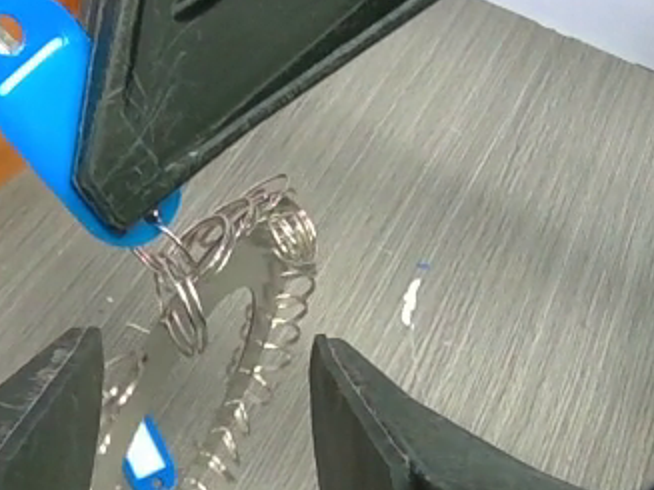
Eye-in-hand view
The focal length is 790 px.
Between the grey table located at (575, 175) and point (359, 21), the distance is 413 millimetres.
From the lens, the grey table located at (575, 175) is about 529 millimetres away.
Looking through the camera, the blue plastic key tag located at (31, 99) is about 120 millimetres away.
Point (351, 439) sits 106 millimetres from the camera.
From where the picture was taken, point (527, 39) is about 603 millimetres away.
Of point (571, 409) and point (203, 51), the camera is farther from point (571, 409).
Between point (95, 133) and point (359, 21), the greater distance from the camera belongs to point (359, 21).
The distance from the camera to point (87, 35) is 127 millimetres.
